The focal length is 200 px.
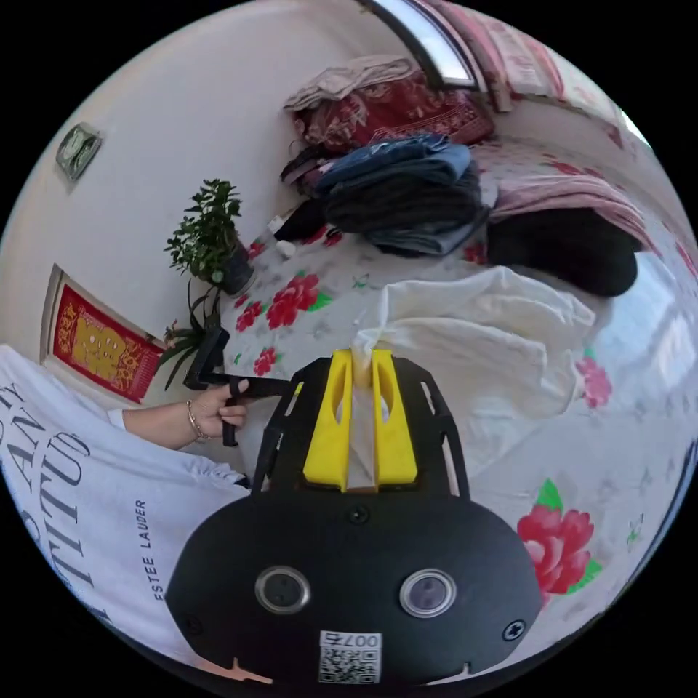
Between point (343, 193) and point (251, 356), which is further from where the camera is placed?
point (251, 356)

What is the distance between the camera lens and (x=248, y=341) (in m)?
0.627

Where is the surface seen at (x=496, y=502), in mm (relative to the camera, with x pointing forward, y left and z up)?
(188, -199, -198)

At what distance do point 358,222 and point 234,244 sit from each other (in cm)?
60.3

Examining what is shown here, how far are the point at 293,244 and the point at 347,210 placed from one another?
0.412 meters

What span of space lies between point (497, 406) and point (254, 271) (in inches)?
40.52

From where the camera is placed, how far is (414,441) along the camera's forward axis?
67 mm

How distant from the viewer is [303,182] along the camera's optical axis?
884 millimetres

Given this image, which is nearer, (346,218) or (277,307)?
(346,218)

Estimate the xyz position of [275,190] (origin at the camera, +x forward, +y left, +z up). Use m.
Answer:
(0.976, 0.456, 1.025)

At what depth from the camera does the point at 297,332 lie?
52.6 centimetres

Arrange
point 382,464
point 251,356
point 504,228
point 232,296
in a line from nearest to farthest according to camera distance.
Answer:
point 382,464 → point 504,228 → point 251,356 → point 232,296

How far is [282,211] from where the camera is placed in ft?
3.541

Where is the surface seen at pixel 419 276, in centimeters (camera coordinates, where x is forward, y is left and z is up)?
(42.9, -15.9, 18.0)

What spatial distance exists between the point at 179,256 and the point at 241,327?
493 mm

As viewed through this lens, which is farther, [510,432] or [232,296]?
[232,296]

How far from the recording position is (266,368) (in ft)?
1.698

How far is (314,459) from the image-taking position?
0.063 meters

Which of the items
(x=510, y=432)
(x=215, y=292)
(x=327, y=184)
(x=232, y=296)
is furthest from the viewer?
(x=215, y=292)

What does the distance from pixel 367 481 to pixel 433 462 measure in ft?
0.891

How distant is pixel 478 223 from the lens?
0.380 meters

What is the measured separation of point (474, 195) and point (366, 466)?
1.832 feet
